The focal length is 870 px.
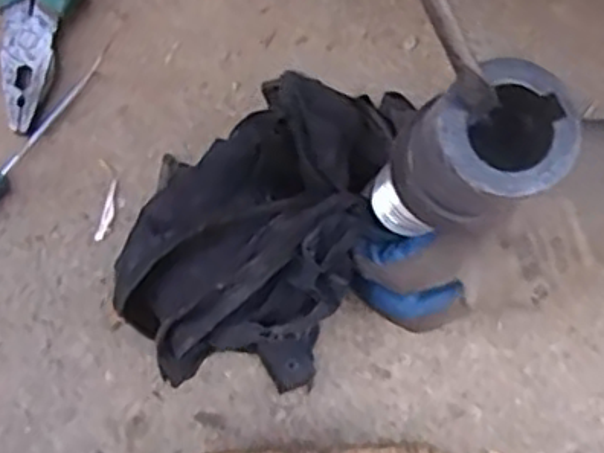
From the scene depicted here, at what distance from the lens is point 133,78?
479mm

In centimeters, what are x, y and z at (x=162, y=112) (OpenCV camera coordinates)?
(-7.7, -6.3, 47.4)

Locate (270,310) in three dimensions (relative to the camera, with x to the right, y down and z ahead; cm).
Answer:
(-1.4, 3.8, 39.6)

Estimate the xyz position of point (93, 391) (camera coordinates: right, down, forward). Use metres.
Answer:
(-0.105, 0.083, 0.436)

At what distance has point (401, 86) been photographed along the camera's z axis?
0.477 metres

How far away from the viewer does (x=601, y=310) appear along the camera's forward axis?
450 millimetres

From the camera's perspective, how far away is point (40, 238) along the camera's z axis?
1.492ft

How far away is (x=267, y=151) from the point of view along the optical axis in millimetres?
406

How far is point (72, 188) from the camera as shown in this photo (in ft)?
1.524

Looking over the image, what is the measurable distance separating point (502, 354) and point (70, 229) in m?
0.234

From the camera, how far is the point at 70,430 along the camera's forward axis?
0.432 metres

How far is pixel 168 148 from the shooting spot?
1.534 feet

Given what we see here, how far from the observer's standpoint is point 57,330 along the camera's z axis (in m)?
0.443
